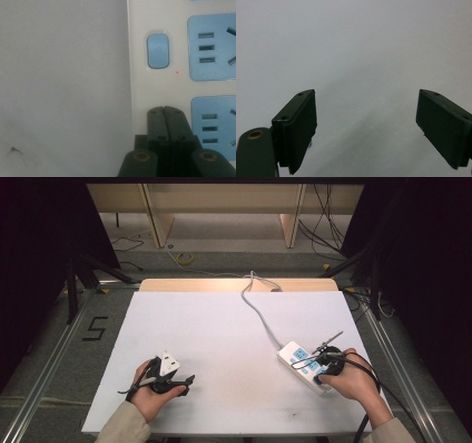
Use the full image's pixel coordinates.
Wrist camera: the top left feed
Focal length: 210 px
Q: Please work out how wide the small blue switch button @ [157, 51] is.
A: 0.4 inches
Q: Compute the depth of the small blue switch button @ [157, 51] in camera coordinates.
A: 4.2 inches
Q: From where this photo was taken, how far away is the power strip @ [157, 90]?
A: 4.2 inches
